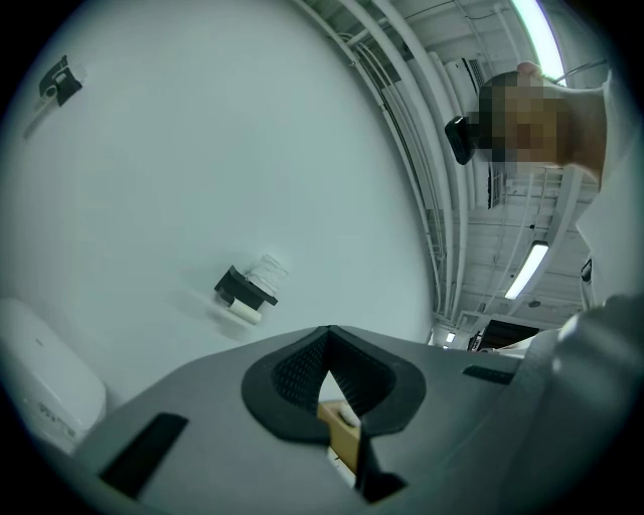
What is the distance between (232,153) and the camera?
39.3cm

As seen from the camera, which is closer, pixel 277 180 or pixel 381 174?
pixel 277 180

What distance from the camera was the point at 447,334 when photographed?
365.1cm

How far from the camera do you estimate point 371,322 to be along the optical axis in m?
1.063

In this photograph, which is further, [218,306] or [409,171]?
[409,171]

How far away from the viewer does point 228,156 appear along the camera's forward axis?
15.24 inches

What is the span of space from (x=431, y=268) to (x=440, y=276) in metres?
0.201

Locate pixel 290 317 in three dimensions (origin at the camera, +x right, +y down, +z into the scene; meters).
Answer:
(-0.137, 0.256, 0.608)

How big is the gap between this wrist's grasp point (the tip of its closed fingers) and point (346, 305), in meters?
0.774

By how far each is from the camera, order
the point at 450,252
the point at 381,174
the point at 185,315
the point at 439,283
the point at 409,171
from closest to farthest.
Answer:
the point at 185,315 → the point at 381,174 → the point at 409,171 → the point at 450,252 → the point at 439,283

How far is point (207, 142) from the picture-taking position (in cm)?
33.5

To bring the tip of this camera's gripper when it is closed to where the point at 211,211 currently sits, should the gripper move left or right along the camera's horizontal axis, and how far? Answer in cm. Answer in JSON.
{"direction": "left", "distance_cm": 33.9}

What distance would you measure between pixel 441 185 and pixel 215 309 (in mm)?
1694

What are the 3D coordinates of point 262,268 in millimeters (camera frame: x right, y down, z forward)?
(-182, 34, 439)

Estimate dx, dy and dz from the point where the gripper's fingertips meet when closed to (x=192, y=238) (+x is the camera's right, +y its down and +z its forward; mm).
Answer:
(-384, -105, 250)

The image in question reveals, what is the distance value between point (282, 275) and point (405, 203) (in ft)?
4.279

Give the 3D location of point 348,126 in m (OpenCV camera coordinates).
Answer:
(0.149, -0.752, 0.709)

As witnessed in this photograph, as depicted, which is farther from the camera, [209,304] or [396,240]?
[396,240]

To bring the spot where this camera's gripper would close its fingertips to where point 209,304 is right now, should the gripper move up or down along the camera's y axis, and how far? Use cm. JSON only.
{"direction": "down", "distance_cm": 9.7}

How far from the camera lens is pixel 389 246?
43.52 inches

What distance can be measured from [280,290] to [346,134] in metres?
0.875

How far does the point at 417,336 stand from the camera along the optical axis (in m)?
2.280

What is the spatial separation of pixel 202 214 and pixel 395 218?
1.228 meters

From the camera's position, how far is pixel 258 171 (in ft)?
1.502

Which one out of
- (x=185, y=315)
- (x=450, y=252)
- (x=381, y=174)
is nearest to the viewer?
(x=185, y=315)

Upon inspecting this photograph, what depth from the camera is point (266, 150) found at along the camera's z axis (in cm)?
46.1

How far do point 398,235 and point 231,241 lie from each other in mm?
1214
